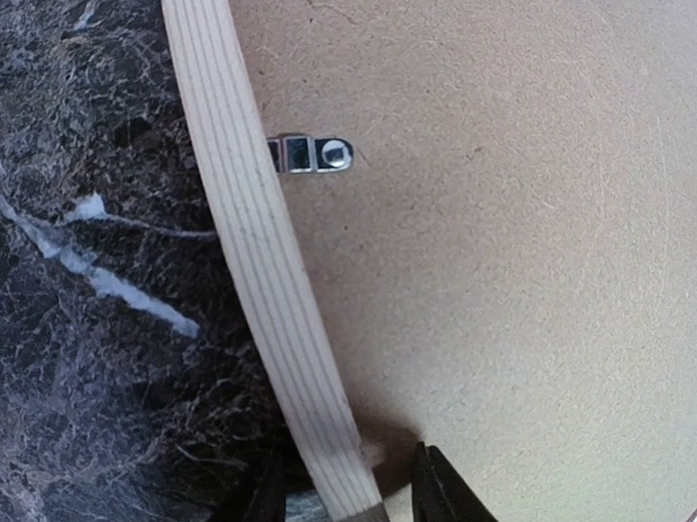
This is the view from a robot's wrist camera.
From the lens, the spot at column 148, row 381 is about 9 cm away.
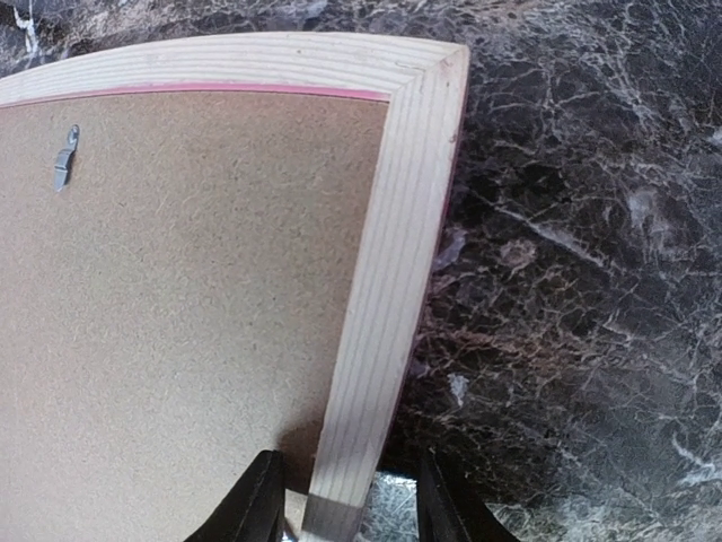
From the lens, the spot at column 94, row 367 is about 12 cm away.
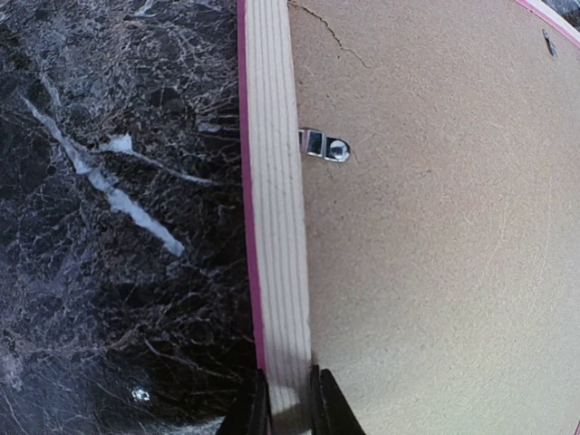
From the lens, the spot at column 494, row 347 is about 12 cm away.
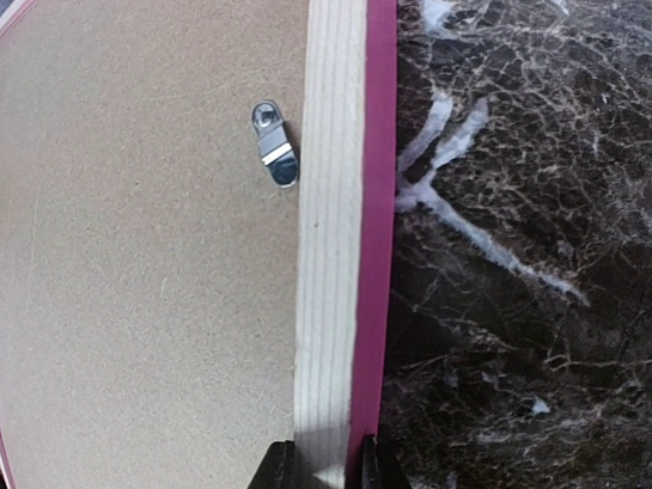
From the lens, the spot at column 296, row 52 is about 10 cm away.
